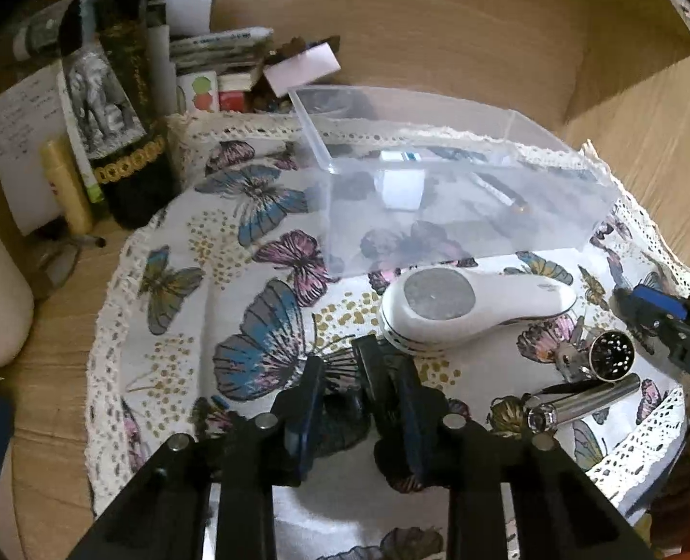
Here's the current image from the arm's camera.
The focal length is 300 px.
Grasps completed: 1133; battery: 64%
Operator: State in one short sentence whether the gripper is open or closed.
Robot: The gripper is partly open, with its jaws apart.
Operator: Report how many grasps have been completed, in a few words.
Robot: 1133 grasps completed
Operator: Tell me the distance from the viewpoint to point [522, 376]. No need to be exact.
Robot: Roughly 0.14 metres from the viewpoint.
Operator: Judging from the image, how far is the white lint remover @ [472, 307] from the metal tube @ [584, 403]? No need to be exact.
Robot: ~0.09 metres
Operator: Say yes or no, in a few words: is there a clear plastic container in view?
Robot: Yes, there is one.
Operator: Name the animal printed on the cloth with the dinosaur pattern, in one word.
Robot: Butterfly
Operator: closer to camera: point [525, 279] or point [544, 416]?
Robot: Point [544, 416] is nearer.
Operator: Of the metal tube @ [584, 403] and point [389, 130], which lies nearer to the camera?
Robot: Should be the metal tube @ [584, 403].
